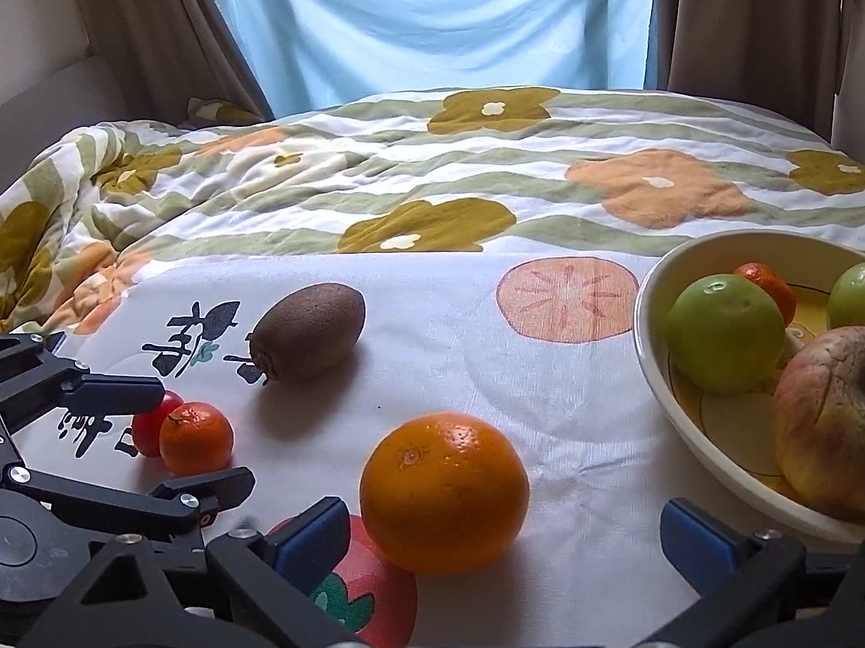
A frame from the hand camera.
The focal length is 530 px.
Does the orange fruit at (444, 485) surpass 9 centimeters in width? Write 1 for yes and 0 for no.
0
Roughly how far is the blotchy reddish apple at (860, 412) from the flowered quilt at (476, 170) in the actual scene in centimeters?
~78.6 centimeters
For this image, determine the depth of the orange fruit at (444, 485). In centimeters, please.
Around 15.8 centimeters.
